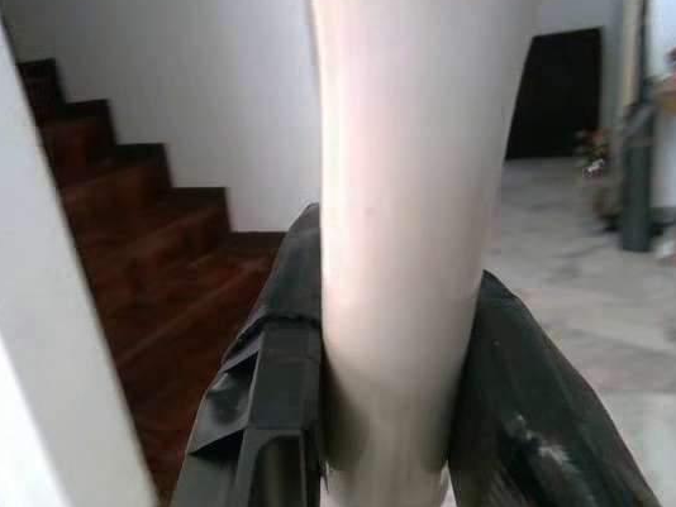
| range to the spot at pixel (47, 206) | 74.4 centimetres |
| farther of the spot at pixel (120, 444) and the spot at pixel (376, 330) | The spot at pixel (120, 444) |
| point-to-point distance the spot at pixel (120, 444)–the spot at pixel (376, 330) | 93.9 centimetres |
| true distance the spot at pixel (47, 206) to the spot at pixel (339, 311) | 80.0 centimetres |
